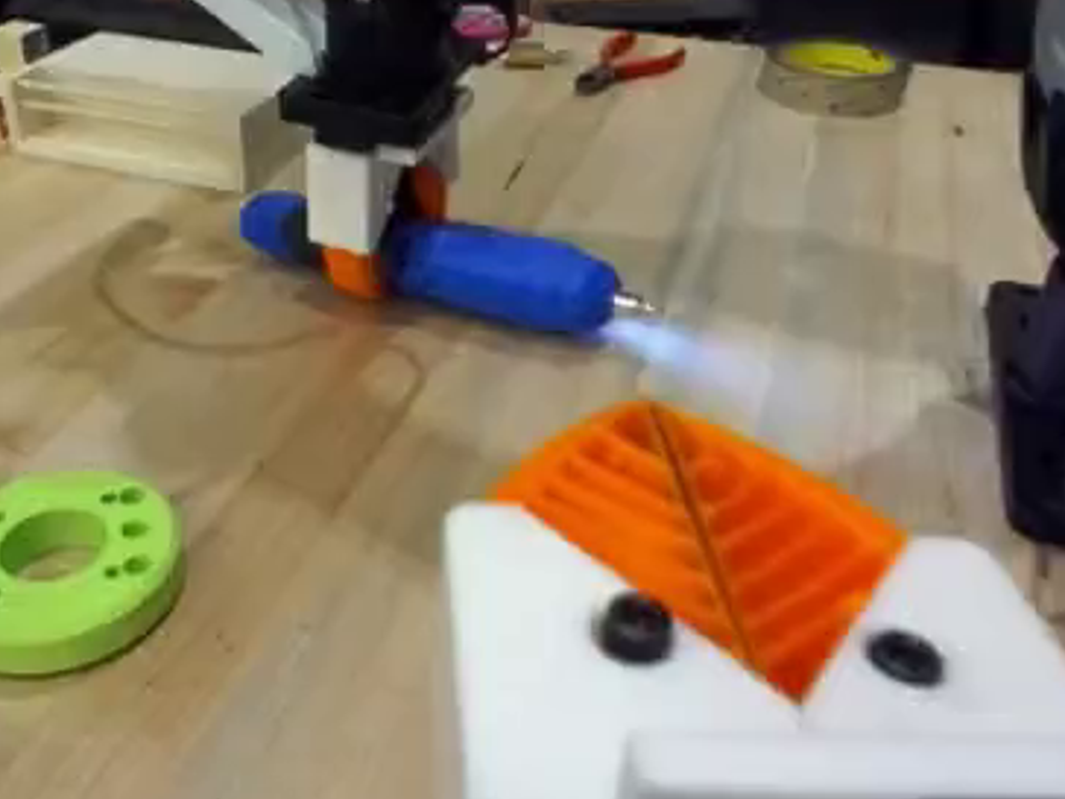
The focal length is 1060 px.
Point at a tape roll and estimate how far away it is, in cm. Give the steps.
Location: (829, 77)
Edge pixels: (763, 69), (905, 87)
Size in the image = sqrt((905 - 763)^2 + (87 - 69)^2) = 143 px
True size: about 10.0 cm
Depth = focal length * true size / size in the image = 1060 * 10.0 / 143 = 74.1 cm
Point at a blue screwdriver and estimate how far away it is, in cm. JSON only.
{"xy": [498, 273], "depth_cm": 51.6}
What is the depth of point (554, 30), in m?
0.942
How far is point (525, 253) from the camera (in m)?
0.516
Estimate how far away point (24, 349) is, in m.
0.524
